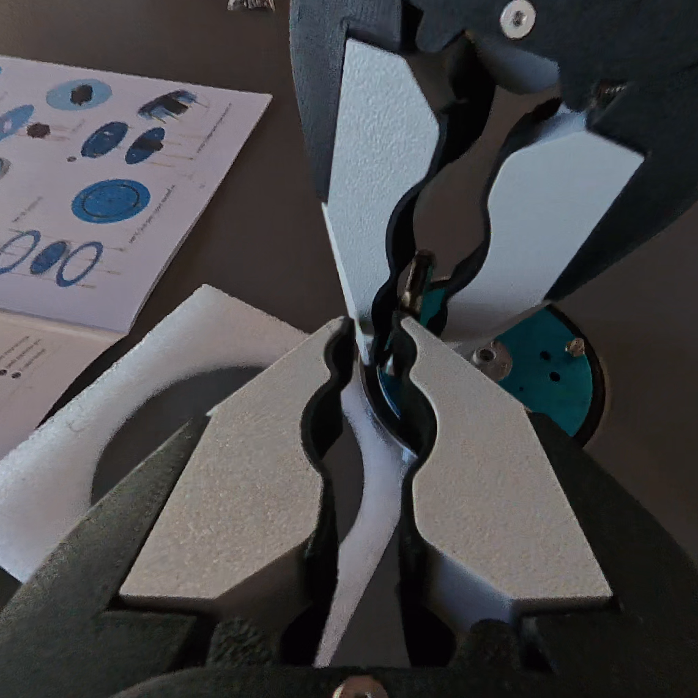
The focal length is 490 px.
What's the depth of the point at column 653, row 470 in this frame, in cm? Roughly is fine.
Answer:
18
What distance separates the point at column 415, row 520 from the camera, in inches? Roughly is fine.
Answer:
3
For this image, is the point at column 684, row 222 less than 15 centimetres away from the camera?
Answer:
no
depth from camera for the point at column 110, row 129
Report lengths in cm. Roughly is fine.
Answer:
32
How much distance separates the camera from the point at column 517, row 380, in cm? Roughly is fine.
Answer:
18
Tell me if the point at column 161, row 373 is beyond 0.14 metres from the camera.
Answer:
yes
